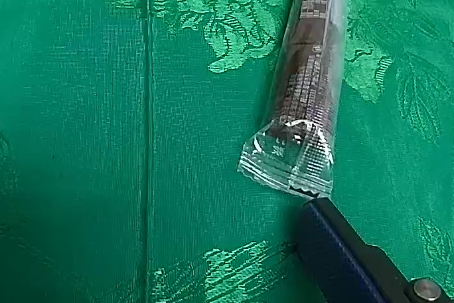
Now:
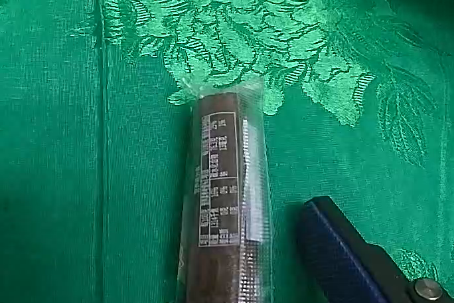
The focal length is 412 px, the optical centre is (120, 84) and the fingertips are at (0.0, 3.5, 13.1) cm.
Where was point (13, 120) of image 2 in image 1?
[61, 79]
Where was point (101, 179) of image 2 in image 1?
[147, 134]
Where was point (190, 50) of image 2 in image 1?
[227, 26]
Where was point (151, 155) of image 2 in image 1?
[193, 114]
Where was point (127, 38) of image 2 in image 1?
[170, 12]
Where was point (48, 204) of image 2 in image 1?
[96, 156]
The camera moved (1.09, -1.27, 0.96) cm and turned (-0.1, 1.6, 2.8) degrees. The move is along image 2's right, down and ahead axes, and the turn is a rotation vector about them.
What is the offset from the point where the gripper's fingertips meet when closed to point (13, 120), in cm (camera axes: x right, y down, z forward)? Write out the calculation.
Match in image 1: (61, 79)
Lens distortion: small
With the camera's turn undone = (61, 79) rotated by (0.1, -1.6, -2.8) degrees = (49, 81)
Shift in y = 81 - 120 = -39 px
Pixels from centre = 81 - 84 = -3 px
Depth = (focal length * move down - pixels from centre * move ahead) / shift = (412 * (-1.27) - (-3) * 0.96) / (-39) = (-523.24 - (-2.88)) / (-39) = -520.36 / (-39) = 13.3 cm
Right of the camera = (x - centre x) * depth / focal length = (13 - 120) * 13.3 / 412 = -3.5 cm
Down from the camera = (y - centre y) * depth / focal length = (120 - 84) * 13.3 / 412 = 1.2 cm
From the fingertips = (right, down, depth) - fingertips = (-3.5, 1.2, 13.3) - (0.0, 3.5, 13.1) = (-3.5, -2.3, 0.2) cm
Between the fingers? no
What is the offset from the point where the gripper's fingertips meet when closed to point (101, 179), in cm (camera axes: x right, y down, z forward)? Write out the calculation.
Match in image 1: (147, 134)
Lens distortion: small
With the camera's turn undone = (147, 134) rotated by (0.1, -1.6, -2.8) degrees = (138, 132)
Shift in y = 132 - 179 = -47 px
Pixels from centre = 132 - 84 = 48 px
Depth = (focal length * move down - pixels from centre * move ahead) / shift = (412 * (-1.27) - 48 * 0.96) / (-47) = (-523.24 - 46.08) / (-47) = -569.32 / (-47) = 12.1 cm
Right of the camera = (x - centre x) * depth / focal length = (101 - 120) * 12.1 / 412 = -0.6 cm
Down from the camera = (y - centre y) * depth / focal length = (179 - 84) * 12.1 / 412 = 2.8 cm
From the fingertips = (right, down, depth) - fingertips = (-0.6, 2.8, 12.1) - (0.0, 3.5, 13.1) = (-0.6, -0.7, -1.0) cm
Between the fingers? yes
